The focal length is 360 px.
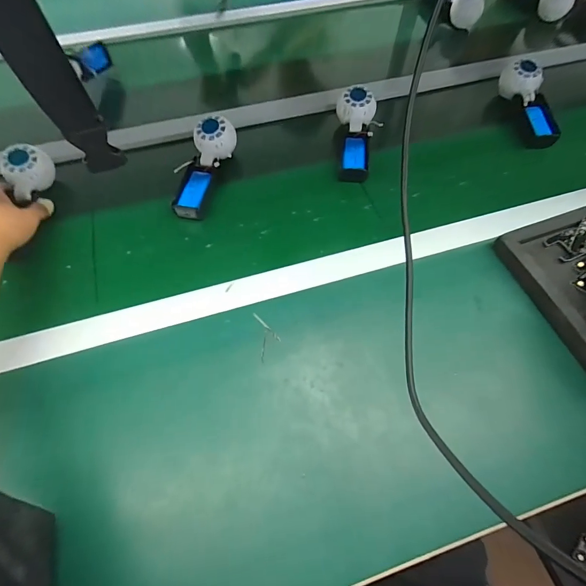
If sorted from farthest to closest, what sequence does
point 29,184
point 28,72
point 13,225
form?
point 29,184 → point 13,225 → point 28,72

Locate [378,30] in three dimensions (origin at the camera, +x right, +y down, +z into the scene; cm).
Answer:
(22.7, -69.9, 94.7)

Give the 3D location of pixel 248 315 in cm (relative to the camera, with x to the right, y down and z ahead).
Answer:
(-5.4, 2.7, 43.4)

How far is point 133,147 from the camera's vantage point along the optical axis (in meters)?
0.597

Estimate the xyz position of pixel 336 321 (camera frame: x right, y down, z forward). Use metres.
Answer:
(0.052, 0.034, 0.431)

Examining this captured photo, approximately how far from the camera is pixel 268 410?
384 mm

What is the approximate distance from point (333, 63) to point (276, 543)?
1169 mm

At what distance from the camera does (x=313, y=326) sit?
42.8 centimetres

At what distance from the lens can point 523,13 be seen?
31.83 inches

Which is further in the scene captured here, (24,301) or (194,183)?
(194,183)

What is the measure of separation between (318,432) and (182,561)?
0.552 ft

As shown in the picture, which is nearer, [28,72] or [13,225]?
[28,72]

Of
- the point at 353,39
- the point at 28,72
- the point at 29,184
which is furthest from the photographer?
the point at 353,39

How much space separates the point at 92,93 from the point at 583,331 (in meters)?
0.815

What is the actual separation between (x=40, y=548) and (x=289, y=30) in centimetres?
123.6

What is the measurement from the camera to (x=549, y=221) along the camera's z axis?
0.471 metres

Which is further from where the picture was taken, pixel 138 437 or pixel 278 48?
pixel 278 48

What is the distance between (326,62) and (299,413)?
106.2 centimetres

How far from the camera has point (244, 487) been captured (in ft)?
1.166

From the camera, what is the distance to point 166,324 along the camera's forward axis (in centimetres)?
41.5

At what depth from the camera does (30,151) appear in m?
0.498

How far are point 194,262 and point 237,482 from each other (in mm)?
277

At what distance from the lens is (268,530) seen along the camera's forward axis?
1.116ft
